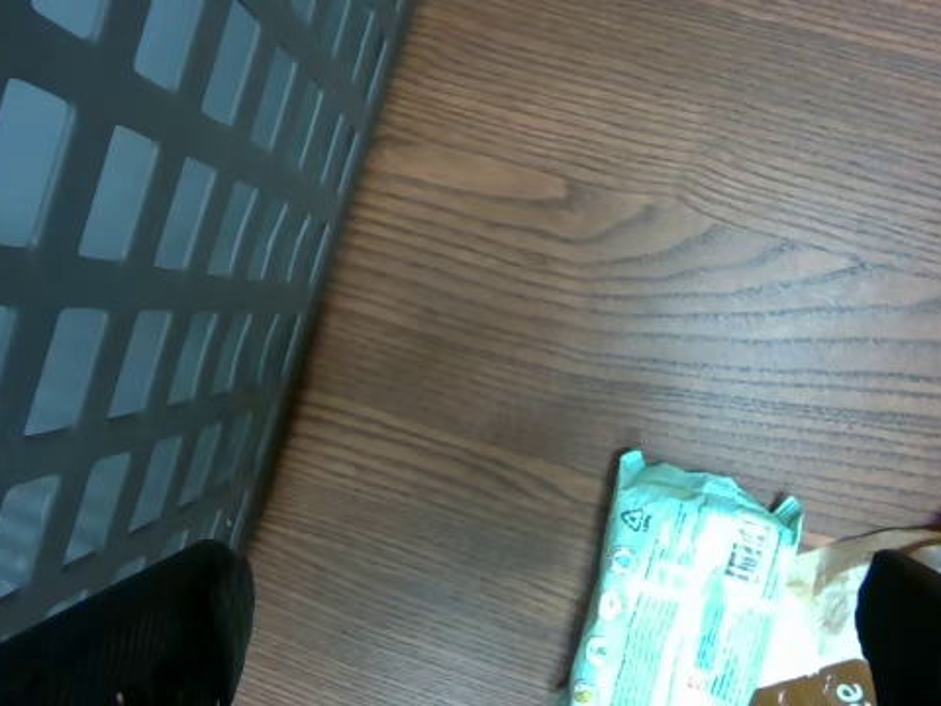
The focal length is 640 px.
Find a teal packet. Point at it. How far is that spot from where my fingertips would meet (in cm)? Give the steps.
Where the fingertips would meet: pixel (538, 579), depth ≈ 9.5 cm
Teal packet: pixel (696, 546), depth ≈ 25.7 cm
Forward = object depth − fingertip depth = 25.7 − 9.5 = 16.2 cm
Right of the fingertips ≈ 6.2 cm
Down from the fingertips ≈ 4.4 cm
Distance = √(forward² + right² + down²) = √(16.2² + 6.2² + 4.4²) = 17.9 cm
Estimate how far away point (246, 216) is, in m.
0.199
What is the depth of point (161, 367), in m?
0.180
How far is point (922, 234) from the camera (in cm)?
27.1
